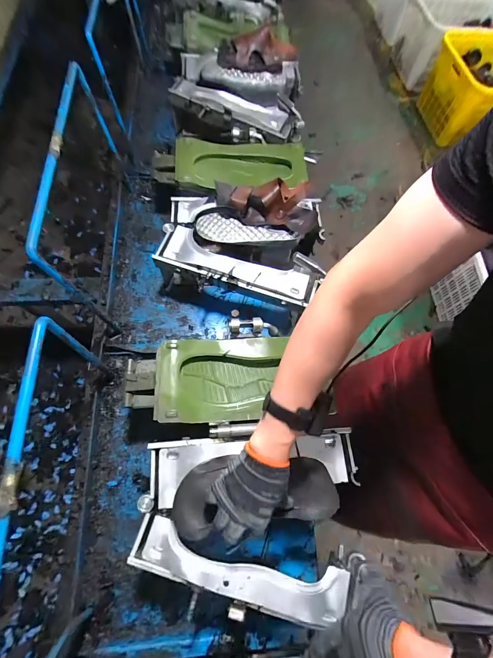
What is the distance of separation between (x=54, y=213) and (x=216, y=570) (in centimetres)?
216.1

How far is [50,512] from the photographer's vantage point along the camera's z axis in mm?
1286

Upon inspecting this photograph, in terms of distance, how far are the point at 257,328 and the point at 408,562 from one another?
1.356 metres

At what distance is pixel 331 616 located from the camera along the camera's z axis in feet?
1.610

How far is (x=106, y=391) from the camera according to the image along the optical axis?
740mm

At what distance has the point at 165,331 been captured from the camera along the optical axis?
82.6cm

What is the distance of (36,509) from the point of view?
1291mm

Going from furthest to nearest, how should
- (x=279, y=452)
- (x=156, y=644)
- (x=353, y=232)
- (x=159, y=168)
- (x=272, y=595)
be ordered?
(x=353, y=232)
(x=159, y=168)
(x=156, y=644)
(x=272, y=595)
(x=279, y=452)

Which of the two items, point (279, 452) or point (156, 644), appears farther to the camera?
point (156, 644)

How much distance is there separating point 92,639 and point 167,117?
152.1 cm

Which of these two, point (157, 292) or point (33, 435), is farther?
point (33, 435)

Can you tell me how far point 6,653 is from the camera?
3.626 feet

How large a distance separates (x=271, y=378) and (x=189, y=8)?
206.2 centimetres

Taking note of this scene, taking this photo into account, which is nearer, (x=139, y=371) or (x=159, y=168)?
(x=139, y=371)

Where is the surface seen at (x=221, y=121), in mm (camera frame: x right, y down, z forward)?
(-90, -740, 1060)

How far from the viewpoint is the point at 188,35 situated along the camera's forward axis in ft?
4.418

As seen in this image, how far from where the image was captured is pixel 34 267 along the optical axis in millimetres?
1667

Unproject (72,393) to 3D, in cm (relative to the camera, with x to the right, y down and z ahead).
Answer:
(-86.3, 32.1, 147.0)

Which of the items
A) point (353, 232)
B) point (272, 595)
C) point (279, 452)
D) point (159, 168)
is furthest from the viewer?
point (353, 232)

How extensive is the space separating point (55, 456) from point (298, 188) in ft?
4.968

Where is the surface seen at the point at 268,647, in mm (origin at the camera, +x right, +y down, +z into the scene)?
(43, 626, 582)

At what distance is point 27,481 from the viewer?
51.88 inches

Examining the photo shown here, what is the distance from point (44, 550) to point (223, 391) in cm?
126.9
